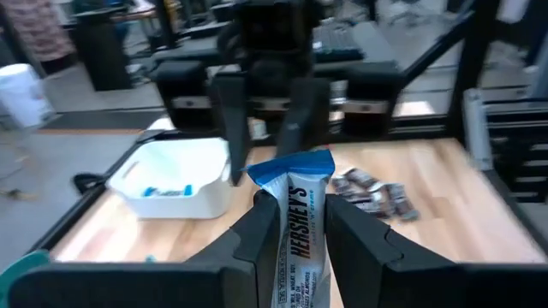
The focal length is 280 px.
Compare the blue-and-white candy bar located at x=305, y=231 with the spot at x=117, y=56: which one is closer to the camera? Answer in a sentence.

The nearer to the camera, of the blue-and-white candy bar located at x=305, y=231 and the spot at x=117, y=56, is the blue-and-white candy bar located at x=305, y=231.

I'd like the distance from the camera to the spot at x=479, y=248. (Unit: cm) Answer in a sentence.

From where the picture was taken, the spot at x=479, y=248 is about 36.2 cm away.

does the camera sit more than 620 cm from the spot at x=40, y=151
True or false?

false

